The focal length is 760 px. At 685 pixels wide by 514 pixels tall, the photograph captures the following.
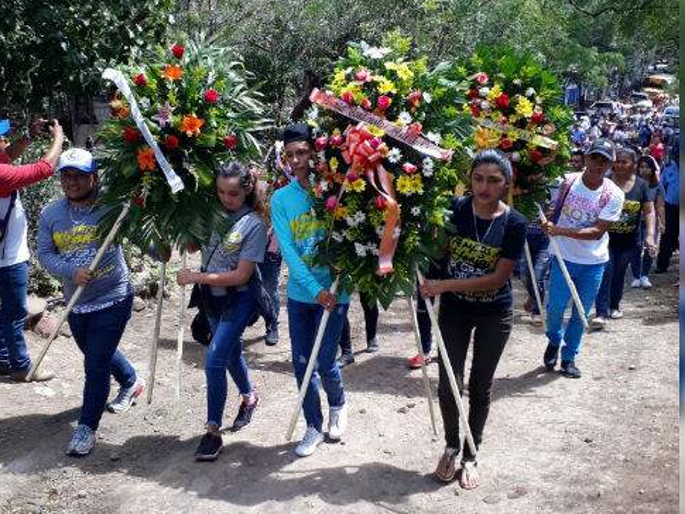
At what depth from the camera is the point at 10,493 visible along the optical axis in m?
4.94

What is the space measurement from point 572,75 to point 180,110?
141 ft

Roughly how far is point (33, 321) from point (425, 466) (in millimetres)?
4686

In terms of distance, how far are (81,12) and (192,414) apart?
3884 millimetres

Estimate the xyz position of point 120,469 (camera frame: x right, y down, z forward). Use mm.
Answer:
(-1558, 1494, 5279)

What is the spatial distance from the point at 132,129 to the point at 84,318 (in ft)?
4.61

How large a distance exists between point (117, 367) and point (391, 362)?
8.98 ft

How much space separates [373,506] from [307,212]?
1.90 metres

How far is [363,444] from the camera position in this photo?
5.50 meters

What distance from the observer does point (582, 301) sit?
713cm

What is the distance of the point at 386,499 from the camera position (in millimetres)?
4710

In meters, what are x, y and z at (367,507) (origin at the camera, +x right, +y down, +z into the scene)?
(0.15, 1.51, 4.59)

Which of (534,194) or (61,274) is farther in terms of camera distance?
(534,194)

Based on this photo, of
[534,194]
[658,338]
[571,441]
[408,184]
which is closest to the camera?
[408,184]

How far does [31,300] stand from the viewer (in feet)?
26.0

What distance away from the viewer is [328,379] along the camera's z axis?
5336 mm

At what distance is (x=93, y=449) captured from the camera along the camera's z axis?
5.52m

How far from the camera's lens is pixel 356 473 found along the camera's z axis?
16.5ft

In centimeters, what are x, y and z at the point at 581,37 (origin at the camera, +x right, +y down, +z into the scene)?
(1152, -1062, 3730)

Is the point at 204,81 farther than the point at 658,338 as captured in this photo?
No

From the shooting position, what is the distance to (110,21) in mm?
7259

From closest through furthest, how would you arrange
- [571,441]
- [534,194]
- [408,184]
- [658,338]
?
[408,184]
[571,441]
[534,194]
[658,338]

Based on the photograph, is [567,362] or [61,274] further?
[567,362]
